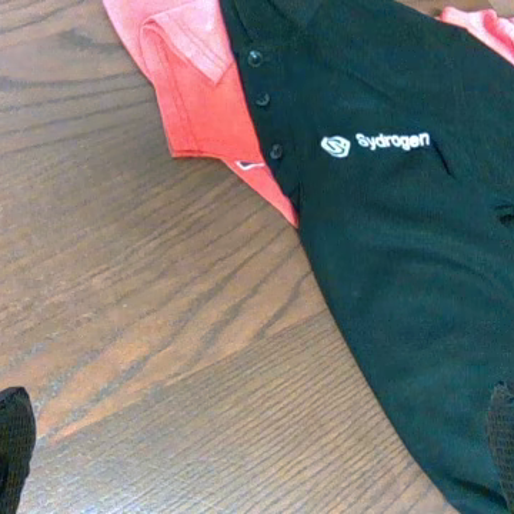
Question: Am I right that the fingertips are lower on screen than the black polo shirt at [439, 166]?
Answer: Yes.

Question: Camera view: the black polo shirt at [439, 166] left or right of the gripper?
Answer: Right.

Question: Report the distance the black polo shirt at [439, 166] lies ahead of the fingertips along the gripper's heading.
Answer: 11.1 in.

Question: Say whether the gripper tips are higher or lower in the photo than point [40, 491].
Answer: Higher.

